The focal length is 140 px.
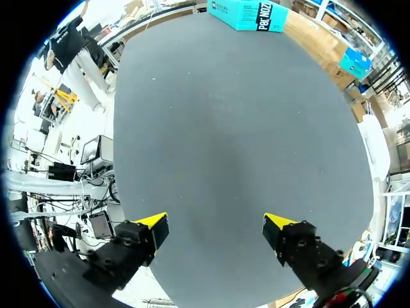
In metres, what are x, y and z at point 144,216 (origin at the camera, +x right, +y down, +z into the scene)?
(-0.136, 0.103, 0.223)

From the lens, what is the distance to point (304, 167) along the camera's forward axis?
220 mm

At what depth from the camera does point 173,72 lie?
27.4 centimetres

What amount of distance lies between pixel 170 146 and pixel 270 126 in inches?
7.57

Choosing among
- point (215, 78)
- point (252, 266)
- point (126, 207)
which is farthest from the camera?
point (215, 78)

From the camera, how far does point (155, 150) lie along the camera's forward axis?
0.793 ft

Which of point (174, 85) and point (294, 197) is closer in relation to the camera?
point (294, 197)

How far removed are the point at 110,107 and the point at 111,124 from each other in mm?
273

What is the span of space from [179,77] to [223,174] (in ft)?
0.813

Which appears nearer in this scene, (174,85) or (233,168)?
(233,168)

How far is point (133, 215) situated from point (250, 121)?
0.978ft

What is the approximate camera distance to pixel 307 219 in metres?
0.203

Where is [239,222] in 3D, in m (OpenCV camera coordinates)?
(0.044, 0.100, 0.213)

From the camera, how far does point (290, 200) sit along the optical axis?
0.212 meters

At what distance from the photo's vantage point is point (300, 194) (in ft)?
0.698

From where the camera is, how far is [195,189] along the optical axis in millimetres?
226

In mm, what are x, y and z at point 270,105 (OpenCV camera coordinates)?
(117, -121, 244)

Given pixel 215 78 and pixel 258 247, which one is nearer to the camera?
pixel 258 247

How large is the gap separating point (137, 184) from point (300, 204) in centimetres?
31.8

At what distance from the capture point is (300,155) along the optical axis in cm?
22.4

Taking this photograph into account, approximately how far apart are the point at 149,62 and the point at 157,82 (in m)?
0.124

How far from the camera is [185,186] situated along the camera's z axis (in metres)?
0.227

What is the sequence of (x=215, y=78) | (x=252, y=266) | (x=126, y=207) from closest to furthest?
(x=252, y=266)
(x=126, y=207)
(x=215, y=78)
